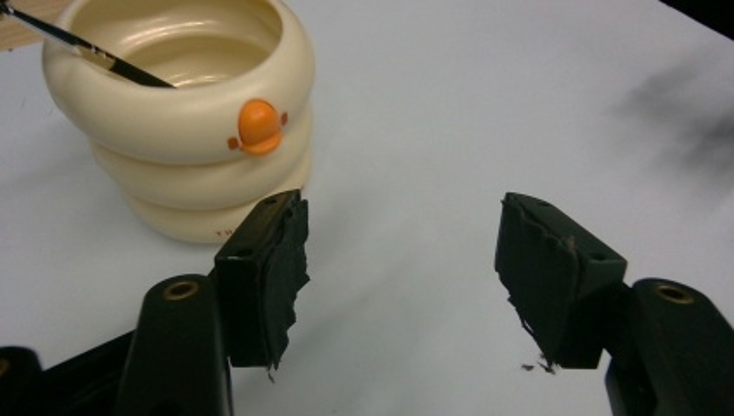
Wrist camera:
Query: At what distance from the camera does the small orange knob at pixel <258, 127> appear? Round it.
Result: Estimated at 0.14 meters.
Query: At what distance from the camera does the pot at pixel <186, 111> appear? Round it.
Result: Estimated at 0.13 meters.
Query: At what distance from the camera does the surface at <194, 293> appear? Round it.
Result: Estimated at 0.07 meters.
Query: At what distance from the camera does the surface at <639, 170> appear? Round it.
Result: Estimated at 0.29 meters.
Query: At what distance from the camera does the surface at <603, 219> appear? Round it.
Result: Estimated at 0.26 meters.
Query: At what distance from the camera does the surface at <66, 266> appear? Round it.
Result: Estimated at 0.19 meters.
